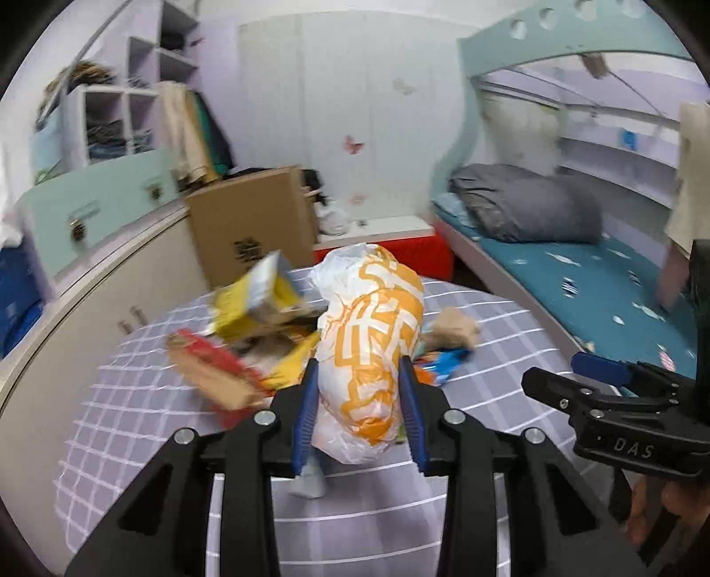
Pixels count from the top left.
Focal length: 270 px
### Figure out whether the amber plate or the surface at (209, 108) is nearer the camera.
This image doesn't seem to have an amber plate in it.

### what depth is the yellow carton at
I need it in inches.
It's roughly 8.5 inches from the lens.

